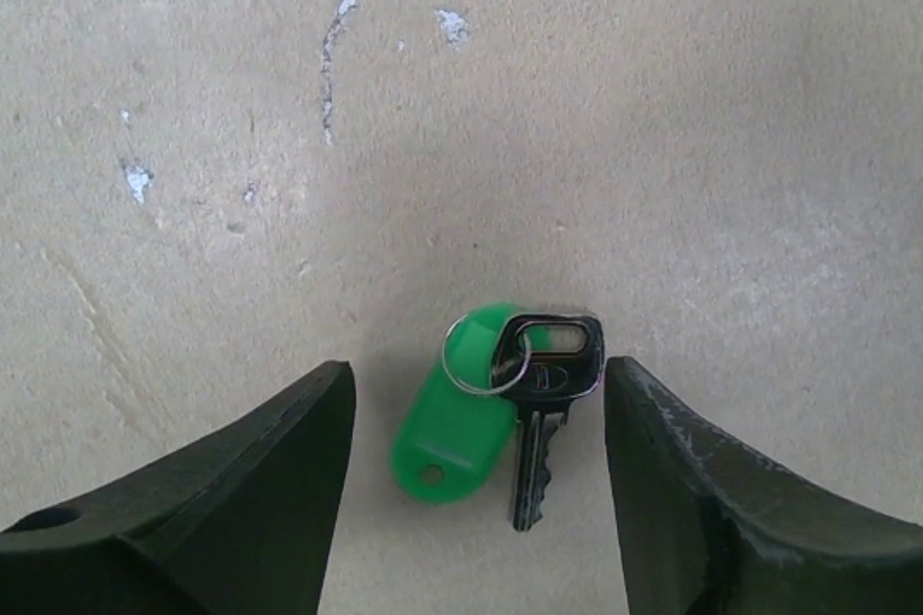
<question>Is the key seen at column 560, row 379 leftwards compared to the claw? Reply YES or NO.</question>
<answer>NO</answer>
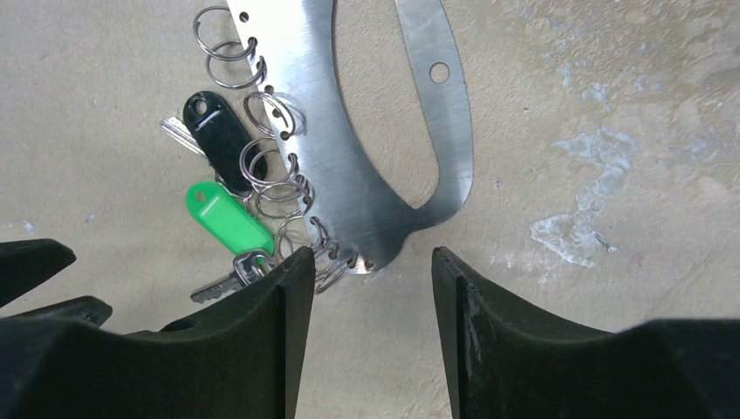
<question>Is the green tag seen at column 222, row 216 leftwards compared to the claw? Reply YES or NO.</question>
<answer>YES</answer>
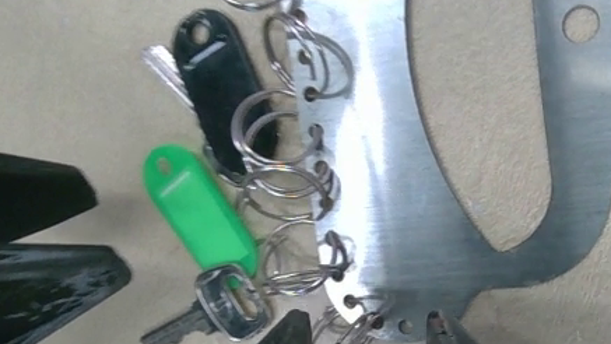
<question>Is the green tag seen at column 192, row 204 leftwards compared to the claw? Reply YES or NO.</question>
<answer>YES</answer>
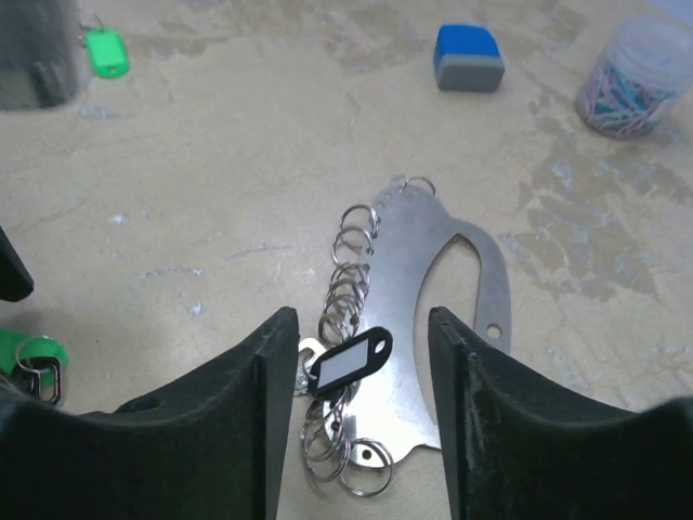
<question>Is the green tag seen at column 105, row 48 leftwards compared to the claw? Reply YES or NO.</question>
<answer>YES</answer>
